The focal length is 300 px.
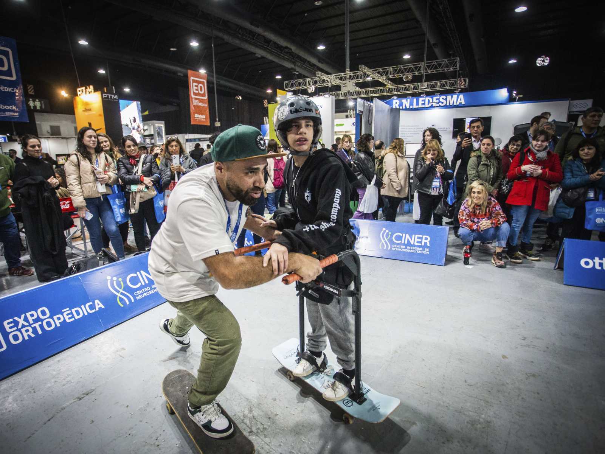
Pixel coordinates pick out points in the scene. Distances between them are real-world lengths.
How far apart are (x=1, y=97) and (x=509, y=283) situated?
922cm

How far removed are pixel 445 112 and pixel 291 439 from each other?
415 inches

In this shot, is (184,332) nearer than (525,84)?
Yes

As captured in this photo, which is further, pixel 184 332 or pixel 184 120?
pixel 184 120

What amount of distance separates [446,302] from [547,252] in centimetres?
300

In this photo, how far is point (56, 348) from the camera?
8.47ft

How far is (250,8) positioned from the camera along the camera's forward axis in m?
11.2

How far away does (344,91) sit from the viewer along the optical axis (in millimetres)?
16133

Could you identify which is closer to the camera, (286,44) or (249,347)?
(249,347)

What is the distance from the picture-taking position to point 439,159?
5145 millimetres

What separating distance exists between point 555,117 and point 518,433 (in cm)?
1110

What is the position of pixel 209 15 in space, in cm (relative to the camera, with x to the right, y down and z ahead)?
(-364, -819, 1139)

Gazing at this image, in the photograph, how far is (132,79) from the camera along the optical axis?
15.3 m

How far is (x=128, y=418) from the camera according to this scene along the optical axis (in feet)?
6.36

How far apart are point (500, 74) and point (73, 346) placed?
78.2ft

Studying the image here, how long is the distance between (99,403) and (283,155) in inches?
85.5

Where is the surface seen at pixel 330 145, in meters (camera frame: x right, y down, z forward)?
(0.84, -2.52, 9.18)

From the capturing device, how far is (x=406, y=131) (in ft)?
34.2

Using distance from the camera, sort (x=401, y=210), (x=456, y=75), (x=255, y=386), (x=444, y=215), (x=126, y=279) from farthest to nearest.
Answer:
(x=456, y=75), (x=401, y=210), (x=444, y=215), (x=126, y=279), (x=255, y=386)

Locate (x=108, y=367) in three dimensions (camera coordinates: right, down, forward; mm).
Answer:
(-1621, 1170, 2415)

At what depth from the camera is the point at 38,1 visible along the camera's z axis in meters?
9.06

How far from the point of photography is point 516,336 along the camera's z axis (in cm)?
281

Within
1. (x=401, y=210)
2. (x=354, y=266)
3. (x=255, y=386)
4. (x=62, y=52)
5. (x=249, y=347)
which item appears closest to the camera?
(x=354, y=266)
